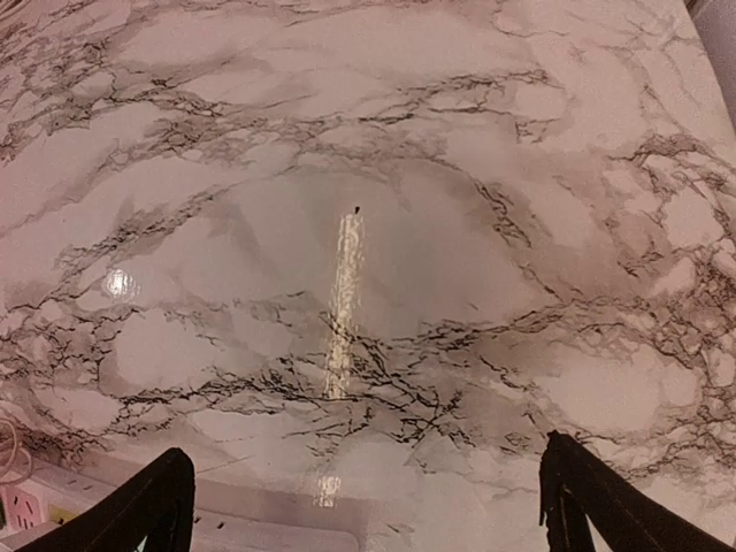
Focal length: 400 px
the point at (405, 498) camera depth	0.17 meters
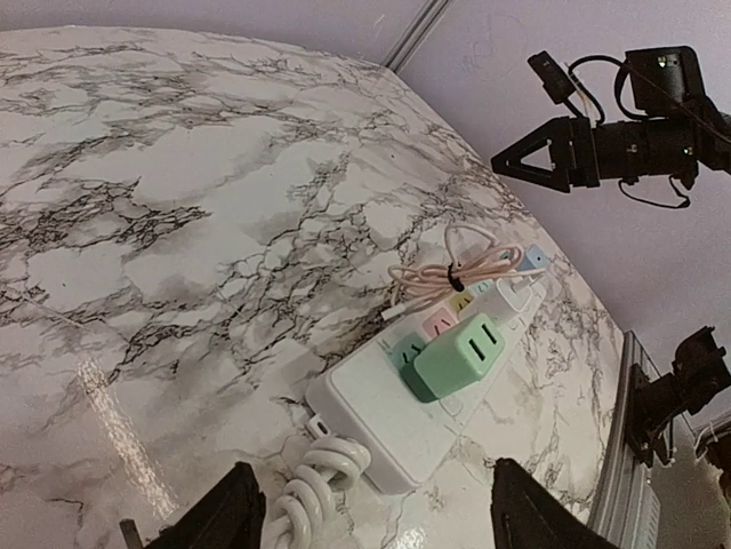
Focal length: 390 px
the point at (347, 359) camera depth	0.20 meters
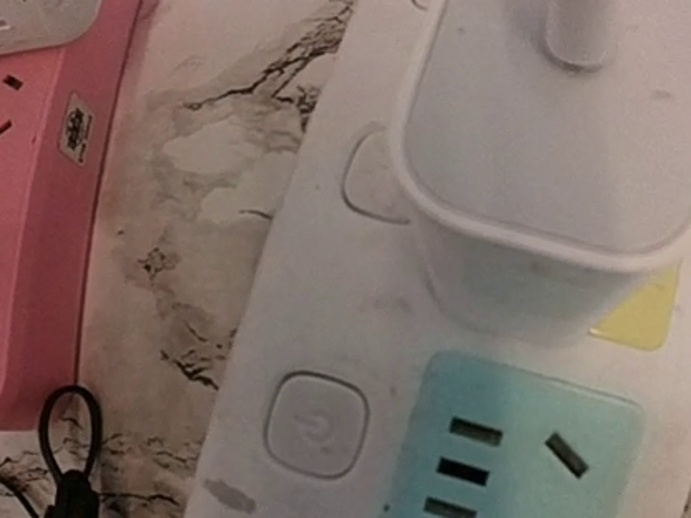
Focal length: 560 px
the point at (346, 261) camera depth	0.09 meters
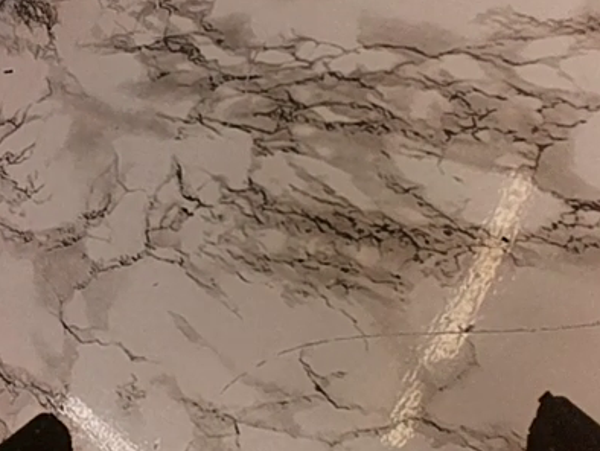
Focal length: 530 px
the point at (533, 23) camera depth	0.23 meters
